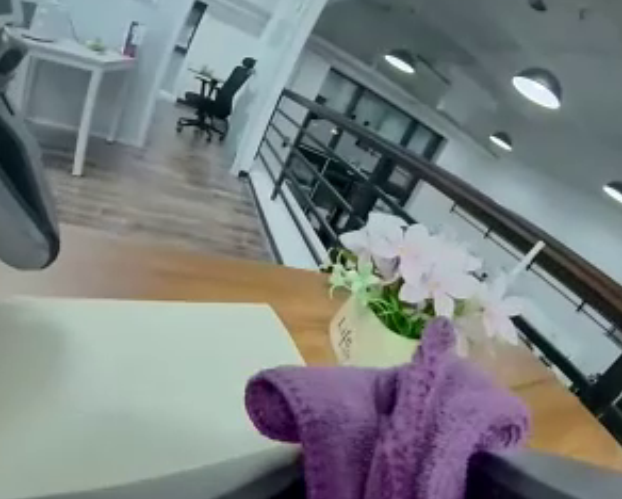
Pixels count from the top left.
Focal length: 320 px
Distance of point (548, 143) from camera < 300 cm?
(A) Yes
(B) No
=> (B)
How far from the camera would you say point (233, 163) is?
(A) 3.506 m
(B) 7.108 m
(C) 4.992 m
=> (A)
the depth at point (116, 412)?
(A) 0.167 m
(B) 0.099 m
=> (A)
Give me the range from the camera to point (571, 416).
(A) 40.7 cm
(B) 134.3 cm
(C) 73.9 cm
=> (A)
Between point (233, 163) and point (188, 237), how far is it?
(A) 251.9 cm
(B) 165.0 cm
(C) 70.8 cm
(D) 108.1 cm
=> (B)
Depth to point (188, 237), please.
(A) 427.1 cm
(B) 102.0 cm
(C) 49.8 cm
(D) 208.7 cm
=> (D)
